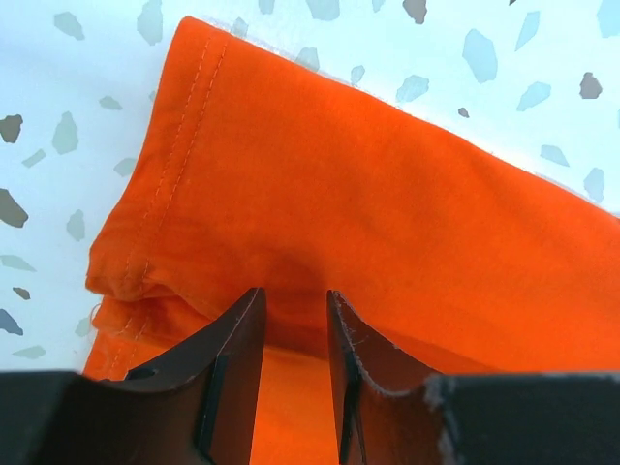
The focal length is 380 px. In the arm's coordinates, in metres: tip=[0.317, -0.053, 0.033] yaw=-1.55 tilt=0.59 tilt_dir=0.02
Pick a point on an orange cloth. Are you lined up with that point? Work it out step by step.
Orange cloth: at (278, 179)
Going straight down, the gripper lands at: (296, 286)
Gap right in the image ≈ -0.007 m
Gap up in the image ≈ 0.044 m
Image right, in the arm's axes = (cos(yaw), sin(yaw)) = (cos(-1.55), sin(-1.55)) = (0.021, -1.000)
Image up, in the arm's axes = (-sin(yaw), cos(yaw)) = (1.000, 0.021)
Move = gap right · image right + gap up · image up = -0.007 · (0.021, -1.000) + 0.044 · (1.000, 0.021) = (0.044, 0.008) m
Target = tip + move = (0.317, -0.053) + (0.044, 0.008) = (0.361, -0.045) m
Length of the move = √(0.044² + 0.008²) = 0.045 m
Lined up (within 0.02 m)? 0.045 ≥ 0.02, so no
